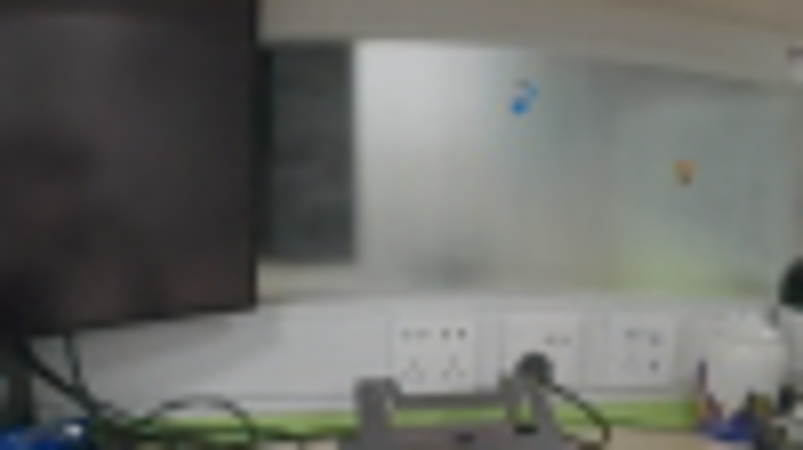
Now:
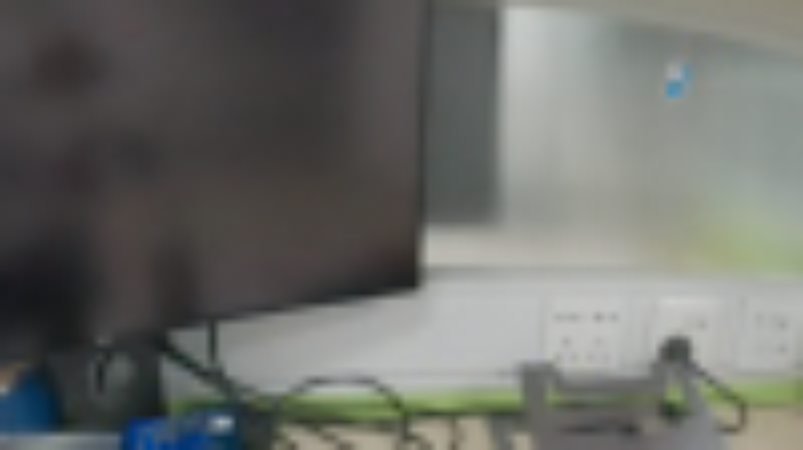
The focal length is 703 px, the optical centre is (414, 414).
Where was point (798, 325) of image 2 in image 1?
[673, 340]
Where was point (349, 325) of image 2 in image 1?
[204, 348]
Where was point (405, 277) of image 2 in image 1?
[244, 297]
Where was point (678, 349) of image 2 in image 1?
[534, 365]
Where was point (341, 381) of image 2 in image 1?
[199, 405]
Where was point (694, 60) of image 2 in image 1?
[539, 79]
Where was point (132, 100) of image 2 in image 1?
out of view
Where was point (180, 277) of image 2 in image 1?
[39, 294]
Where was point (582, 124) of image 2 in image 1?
[424, 148]
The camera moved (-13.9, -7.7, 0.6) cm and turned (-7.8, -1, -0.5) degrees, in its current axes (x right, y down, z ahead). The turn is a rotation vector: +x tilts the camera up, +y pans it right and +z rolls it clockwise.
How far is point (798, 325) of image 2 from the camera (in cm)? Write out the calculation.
Same point in image 1: (673, 340)
Lens distortion: too large to triangulate
Estimated depth ≈ 72.2 cm
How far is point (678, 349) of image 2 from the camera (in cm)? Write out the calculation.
Same point in image 1: (534, 365)
Lens distortion: too large to triangulate
Estimated depth ≈ 69.6 cm
